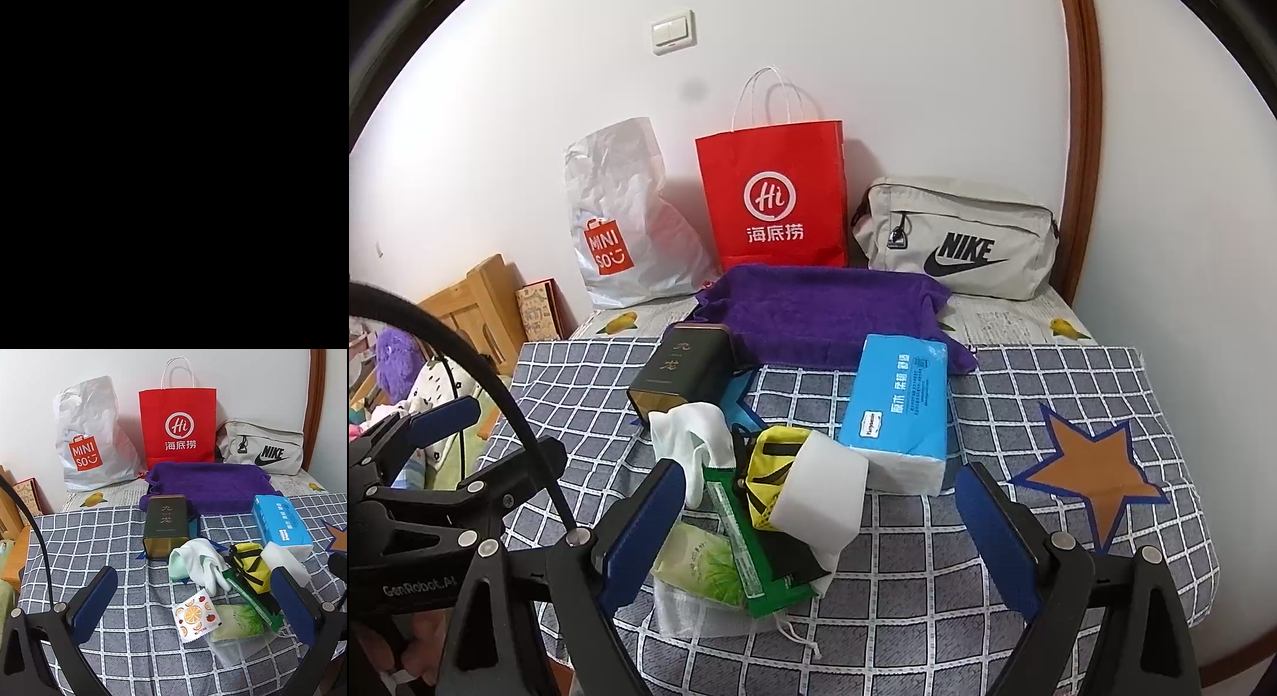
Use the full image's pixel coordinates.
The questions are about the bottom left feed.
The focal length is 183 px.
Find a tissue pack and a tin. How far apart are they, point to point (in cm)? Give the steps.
Tissue pack: pixel (281, 523), depth ~ 32.2 cm
Tin: pixel (165, 529), depth ~ 30.4 cm
Gap in the image plane ~ 21.4 cm
Depth gap = 32.2 - 30.4 = 1.8 cm
Straight-line distance = sqrt(gap in the image plane**2 + depth gap**2) = sqrt(21.4**2 + 1.8**2) = 21.5 cm
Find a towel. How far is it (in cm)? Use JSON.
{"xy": [212, 484], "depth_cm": 52.6}
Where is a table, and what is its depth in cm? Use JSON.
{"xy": [84, 541], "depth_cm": 34.9}
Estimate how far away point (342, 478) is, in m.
0.57
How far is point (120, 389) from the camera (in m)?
0.48
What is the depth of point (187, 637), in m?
0.21
